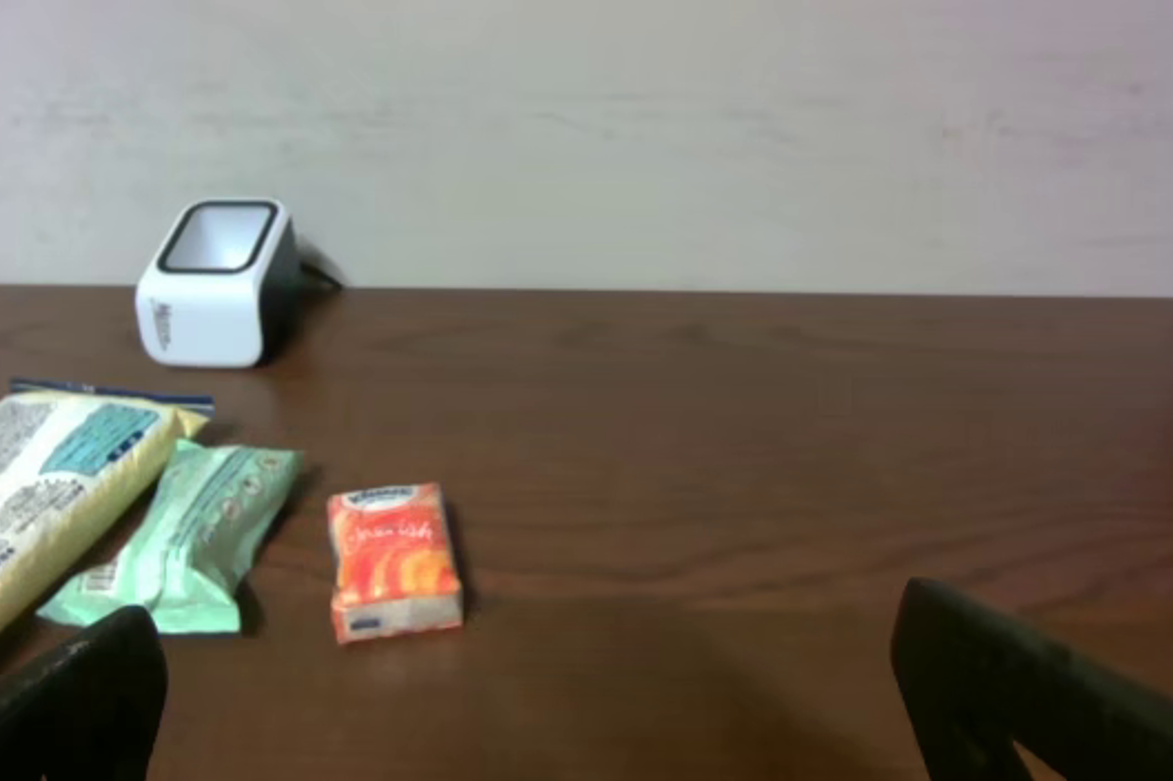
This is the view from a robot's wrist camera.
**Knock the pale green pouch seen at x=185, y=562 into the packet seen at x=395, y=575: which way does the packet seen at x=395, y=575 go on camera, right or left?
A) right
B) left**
A

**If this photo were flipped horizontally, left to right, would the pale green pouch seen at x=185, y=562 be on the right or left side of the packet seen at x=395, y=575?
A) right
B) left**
A

